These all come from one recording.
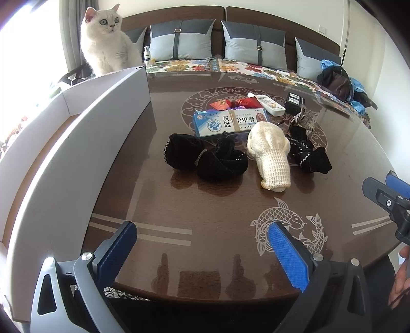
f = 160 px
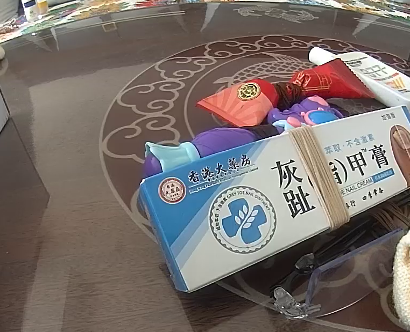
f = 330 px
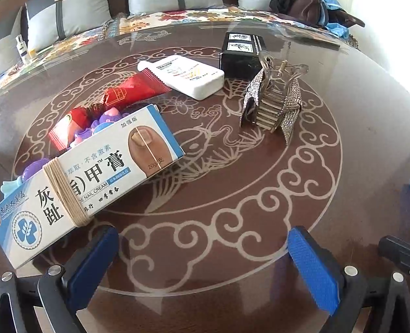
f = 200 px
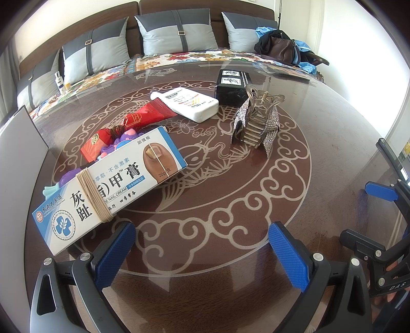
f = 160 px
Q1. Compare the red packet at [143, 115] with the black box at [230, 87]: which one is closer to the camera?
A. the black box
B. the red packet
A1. B

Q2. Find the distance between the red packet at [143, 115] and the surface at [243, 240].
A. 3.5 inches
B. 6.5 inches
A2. B

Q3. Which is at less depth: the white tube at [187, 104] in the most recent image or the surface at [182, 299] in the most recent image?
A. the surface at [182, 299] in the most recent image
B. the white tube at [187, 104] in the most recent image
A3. A

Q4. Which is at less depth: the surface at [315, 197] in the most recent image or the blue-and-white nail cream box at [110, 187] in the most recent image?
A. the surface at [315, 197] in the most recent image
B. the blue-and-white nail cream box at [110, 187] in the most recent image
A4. B

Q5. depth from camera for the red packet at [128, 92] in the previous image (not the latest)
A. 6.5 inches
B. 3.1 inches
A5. A

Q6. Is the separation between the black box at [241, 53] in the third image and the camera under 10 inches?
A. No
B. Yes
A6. B

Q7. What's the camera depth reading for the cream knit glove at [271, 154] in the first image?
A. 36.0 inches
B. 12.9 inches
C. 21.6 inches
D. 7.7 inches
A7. D

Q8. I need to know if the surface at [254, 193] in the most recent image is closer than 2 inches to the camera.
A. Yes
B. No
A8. B

